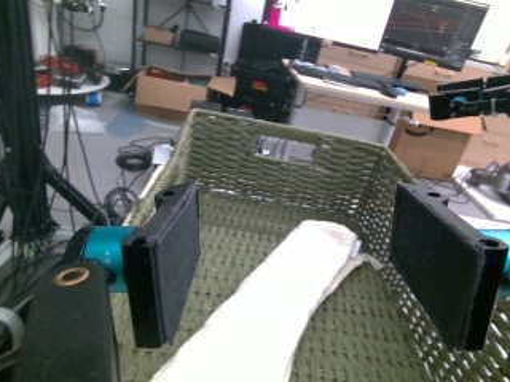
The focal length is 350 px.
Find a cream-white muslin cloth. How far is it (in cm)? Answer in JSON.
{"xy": [241, 349], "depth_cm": 25.9}
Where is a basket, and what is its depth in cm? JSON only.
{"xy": [372, 341], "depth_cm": 31.7}
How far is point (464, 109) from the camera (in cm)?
29.9
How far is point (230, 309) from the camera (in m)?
0.29
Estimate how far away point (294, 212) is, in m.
0.49
